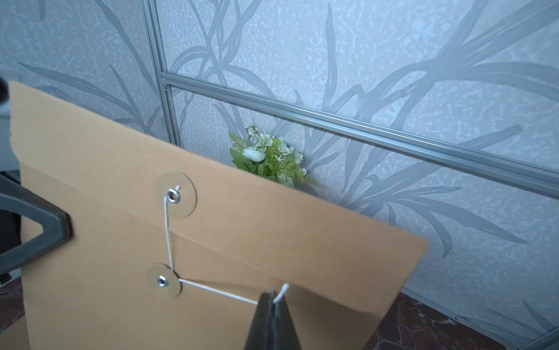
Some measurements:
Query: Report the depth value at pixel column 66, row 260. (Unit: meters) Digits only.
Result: 0.136
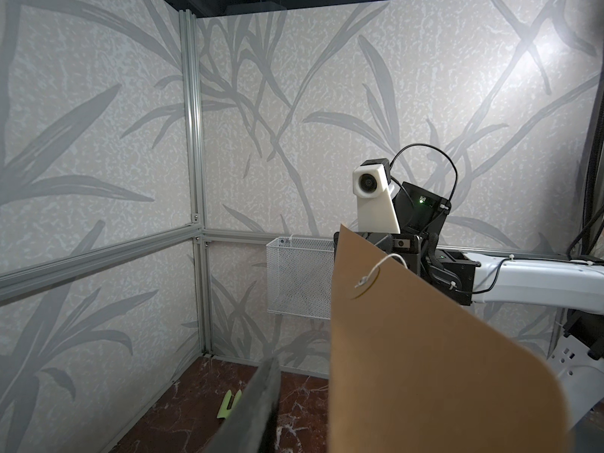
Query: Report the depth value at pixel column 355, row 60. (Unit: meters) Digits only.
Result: 0.647
